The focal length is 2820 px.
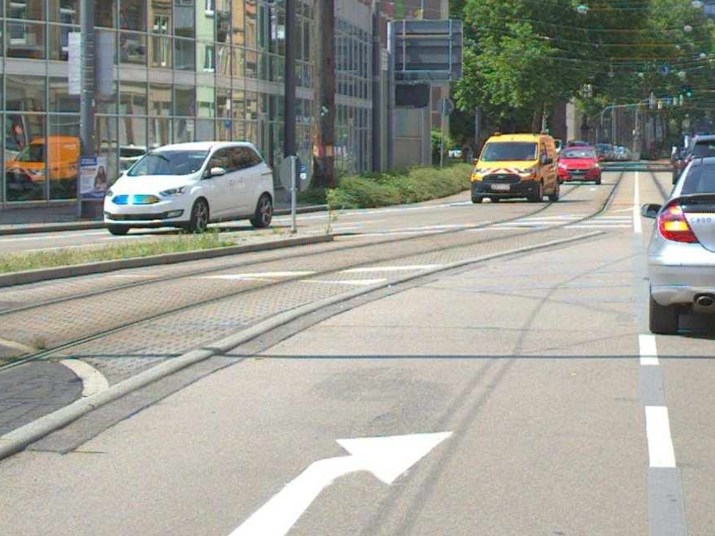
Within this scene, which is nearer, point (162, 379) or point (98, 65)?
point (162, 379)

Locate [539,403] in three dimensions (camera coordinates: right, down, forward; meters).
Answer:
(1.09, 0.81, 16.89)

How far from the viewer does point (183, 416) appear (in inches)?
619

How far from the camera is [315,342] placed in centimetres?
2169

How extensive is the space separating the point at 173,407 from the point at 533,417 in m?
2.05

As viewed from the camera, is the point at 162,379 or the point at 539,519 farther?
the point at 162,379

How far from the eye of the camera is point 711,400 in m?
17.1

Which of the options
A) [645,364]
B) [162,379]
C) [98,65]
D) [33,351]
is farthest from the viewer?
[98,65]

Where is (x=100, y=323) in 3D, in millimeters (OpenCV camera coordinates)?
(-2172, 472, 24111)

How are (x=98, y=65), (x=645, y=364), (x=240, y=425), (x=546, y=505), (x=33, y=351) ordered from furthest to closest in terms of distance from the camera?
(x=98, y=65) > (x=33, y=351) > (x=645, y=364) > (x=240, y=425) > (x=546, y=505)

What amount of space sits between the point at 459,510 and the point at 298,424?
3526 mm

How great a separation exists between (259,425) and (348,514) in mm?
3617

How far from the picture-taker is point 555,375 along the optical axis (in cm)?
1893

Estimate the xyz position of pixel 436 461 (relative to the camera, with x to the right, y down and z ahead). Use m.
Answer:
(0.38, 0.93, 13.73)

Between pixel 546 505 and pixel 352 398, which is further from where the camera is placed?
pixel 352 398

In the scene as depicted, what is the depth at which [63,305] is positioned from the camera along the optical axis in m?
26.5

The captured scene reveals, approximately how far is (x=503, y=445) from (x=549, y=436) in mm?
519

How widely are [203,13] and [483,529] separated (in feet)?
197

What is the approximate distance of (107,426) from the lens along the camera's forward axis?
14.8m

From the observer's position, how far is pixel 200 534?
36.7 feet

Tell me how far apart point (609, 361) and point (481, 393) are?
2835mm

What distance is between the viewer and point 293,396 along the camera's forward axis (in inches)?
677

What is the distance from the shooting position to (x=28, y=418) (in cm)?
1575
